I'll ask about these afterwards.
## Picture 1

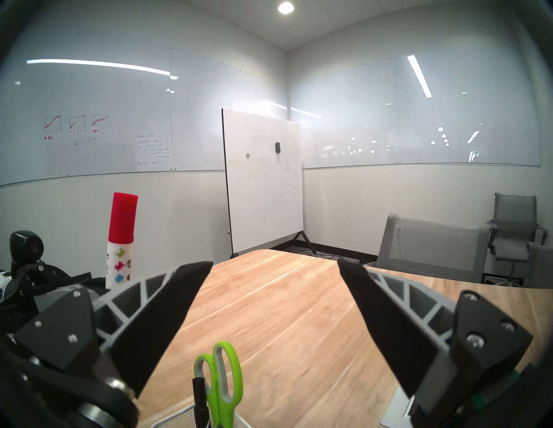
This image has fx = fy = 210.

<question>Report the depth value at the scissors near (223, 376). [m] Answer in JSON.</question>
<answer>{"answer_m": 0.2}</answer>
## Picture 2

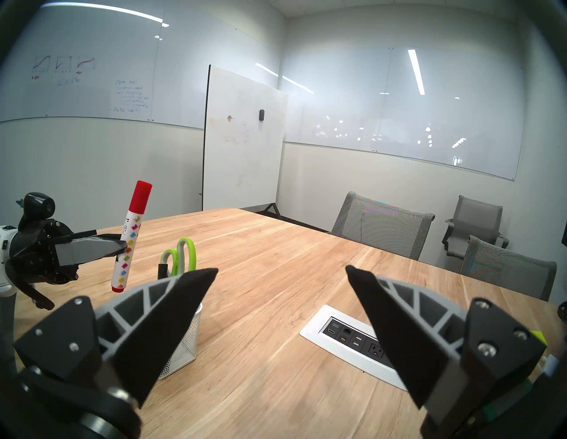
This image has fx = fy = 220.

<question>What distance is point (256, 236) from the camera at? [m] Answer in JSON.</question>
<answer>{"answer_m": 0.8}</answer>
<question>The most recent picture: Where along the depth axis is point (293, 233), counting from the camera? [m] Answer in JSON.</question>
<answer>{"answer_m": 0.9}</answer>
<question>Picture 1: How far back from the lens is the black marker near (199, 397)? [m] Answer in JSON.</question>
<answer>{"answer_m": 0.2}</answer>
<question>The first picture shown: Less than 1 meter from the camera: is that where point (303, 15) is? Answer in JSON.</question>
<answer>{"answer": false}</answer>
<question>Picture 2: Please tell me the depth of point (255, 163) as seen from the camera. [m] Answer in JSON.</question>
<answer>{"answer_m": 2.6}</answer>
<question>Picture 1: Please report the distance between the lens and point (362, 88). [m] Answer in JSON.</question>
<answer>{"answer_m": 2.3}</answer>
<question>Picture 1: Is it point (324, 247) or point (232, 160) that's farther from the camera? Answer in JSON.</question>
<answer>{"answer": "point (324, 247)"}</answer>
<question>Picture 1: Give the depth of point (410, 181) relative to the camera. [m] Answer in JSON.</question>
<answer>{"answer_m": 2.1}</answer>
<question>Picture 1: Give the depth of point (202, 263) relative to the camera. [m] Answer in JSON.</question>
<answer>{"answer_m": 0.1}</answer>
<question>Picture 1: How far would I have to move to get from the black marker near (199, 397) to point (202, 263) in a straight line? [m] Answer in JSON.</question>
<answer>{"answer_m": 0.2}</answer>
